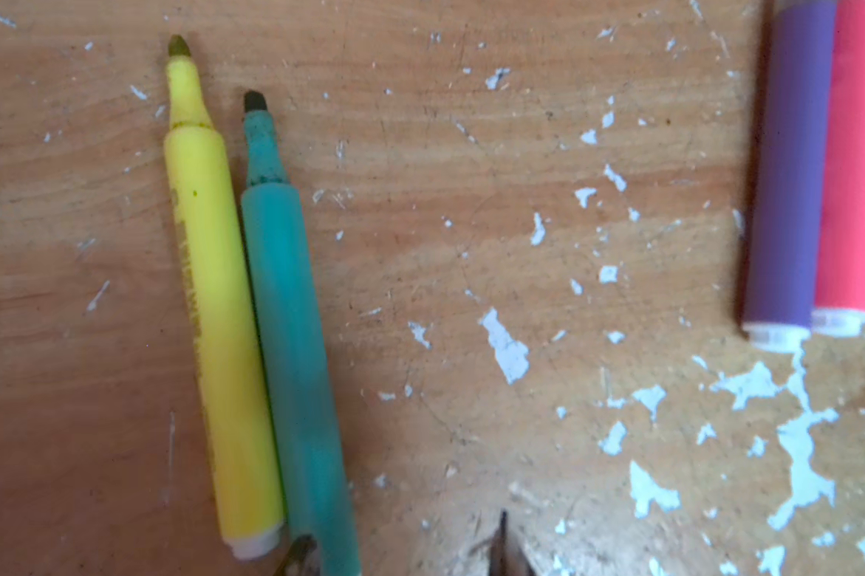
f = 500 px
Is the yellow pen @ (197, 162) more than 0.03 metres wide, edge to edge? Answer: No.
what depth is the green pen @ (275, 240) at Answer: Approx. 12.5 centimetres.
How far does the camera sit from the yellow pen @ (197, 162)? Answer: Approx. 12.4 centimetres.
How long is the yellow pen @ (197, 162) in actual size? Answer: Approx. 12.5 centimetres.
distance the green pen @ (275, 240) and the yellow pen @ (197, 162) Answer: Approx. 2.6 centimetres.
